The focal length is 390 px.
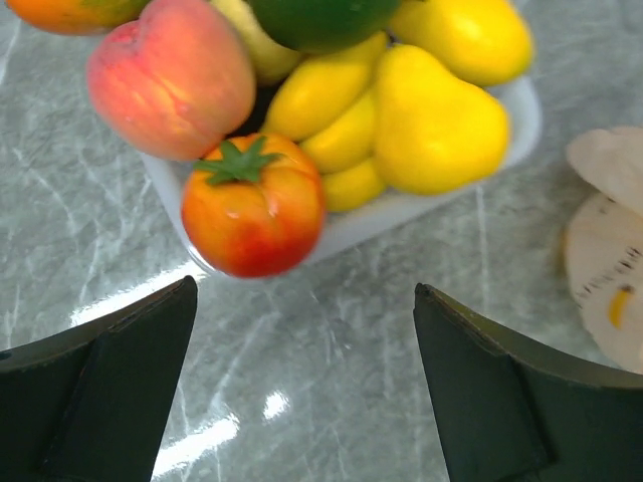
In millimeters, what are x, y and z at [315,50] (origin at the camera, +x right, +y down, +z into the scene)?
(-2, -100, 203)

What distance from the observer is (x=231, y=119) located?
202 millimetres

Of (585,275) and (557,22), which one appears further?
(557,22)

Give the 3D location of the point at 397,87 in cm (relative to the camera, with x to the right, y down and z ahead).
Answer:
(4.3, -8.7, 21.8)

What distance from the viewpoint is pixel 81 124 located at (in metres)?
0.33

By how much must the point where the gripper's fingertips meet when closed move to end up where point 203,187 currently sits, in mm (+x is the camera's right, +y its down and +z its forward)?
(-50, -45, 39)

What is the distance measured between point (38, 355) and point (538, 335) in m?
0.41

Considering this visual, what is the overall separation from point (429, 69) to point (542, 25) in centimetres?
29.5

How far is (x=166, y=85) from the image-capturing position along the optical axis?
0.17 meters

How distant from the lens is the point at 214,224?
0.599 ft

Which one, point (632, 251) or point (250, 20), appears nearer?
point (250, 20)

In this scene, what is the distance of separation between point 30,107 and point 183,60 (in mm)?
234

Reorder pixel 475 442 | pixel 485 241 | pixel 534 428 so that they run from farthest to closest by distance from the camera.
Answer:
pixel 485 241
pixel 475 442
pixel 534 428

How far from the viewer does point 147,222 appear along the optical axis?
13.00 inches

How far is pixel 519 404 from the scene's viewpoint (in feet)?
0.23

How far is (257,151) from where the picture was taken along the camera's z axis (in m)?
0.20

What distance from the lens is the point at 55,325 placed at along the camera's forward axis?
312mm

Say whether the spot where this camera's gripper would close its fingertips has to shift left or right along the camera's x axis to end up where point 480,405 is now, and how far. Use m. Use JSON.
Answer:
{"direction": "right", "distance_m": 0.042}

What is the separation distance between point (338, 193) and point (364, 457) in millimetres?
241

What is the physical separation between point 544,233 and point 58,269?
0.45m

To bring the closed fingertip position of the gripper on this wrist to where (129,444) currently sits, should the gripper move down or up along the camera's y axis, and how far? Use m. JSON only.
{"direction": "down", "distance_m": 0.033}

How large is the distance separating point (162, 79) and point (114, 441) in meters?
0.15

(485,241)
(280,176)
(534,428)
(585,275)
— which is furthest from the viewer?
(485,241)

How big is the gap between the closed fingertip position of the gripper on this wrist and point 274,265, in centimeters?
5.3

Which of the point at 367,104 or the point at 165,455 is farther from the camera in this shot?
the point at 165,455

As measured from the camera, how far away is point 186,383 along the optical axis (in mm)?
326

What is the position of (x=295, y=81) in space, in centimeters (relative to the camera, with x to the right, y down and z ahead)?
(-1.4, -9.1, 22.0)
